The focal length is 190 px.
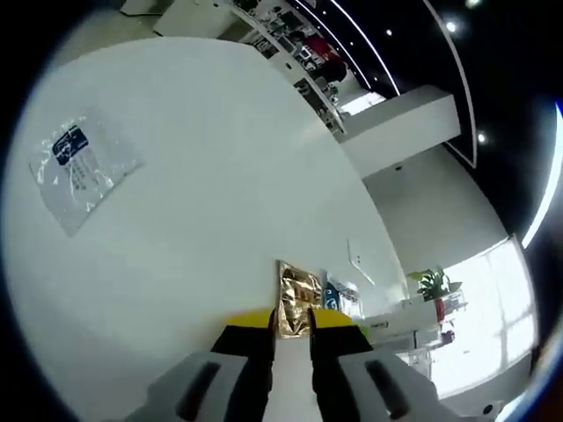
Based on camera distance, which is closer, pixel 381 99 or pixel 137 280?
pixel 137 280

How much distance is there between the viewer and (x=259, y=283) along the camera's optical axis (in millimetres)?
127

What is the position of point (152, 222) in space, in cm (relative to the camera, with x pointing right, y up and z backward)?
(-7.3, 0.0, -7.9)

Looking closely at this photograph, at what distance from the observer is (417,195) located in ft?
8.070

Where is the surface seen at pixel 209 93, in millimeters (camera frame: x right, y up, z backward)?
(-88, 142, -153)

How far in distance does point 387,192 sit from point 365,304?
3084mm

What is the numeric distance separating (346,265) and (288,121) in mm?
276

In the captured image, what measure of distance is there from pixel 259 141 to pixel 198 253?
0.155 meters

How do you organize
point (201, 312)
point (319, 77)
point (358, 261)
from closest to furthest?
point (201, 312)
point (358, 261)
point (319, 77)

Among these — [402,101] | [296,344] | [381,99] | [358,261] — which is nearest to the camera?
[296,344]

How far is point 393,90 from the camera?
3.504 metres

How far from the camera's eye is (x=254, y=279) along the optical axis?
0.125 m

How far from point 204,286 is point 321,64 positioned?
4.173m

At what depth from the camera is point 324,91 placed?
232.8cm

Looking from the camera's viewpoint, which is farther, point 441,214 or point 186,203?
point 441,214

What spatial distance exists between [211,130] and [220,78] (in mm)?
121

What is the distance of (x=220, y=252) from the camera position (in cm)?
11.0

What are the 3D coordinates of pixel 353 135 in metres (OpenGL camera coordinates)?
(0.836, 1.158, -2.180)

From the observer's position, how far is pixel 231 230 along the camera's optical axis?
4.90 inches

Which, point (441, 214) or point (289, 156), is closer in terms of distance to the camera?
point (289, 156)

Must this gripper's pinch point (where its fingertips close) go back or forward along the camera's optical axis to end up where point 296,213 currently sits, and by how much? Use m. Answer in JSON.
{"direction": "forward", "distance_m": 0.082}

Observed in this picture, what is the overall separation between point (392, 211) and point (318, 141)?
2711 millimetres

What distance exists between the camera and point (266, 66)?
404 millimetres

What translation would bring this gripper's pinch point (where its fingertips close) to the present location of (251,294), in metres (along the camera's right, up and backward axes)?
(-0.024, 0.002, 0.008)

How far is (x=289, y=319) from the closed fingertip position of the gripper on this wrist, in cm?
2.5

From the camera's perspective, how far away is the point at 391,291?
571 mm

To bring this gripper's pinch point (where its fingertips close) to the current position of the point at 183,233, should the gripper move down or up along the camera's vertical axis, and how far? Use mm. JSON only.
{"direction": "up", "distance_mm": 44}
